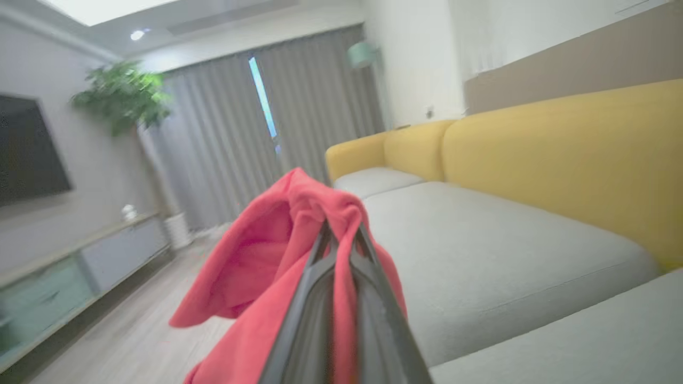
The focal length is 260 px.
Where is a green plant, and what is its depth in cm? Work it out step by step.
Position in the image: (124, 97)
Opposite edges: (112, 64), (127, 131)
Size in the image = sqrt((127 - 112)^2 + (131 - 64)^2) = 69 px
True size: about 62.0 cm
Distance = focal length * true size / size in the image = 260 * 62.0 / 69 = 233.6 cm
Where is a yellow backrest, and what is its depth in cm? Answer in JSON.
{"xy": [574, 155], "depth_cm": 74.2}
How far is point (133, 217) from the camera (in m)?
2.350
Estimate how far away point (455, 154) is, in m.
1.410
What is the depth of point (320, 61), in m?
3.279
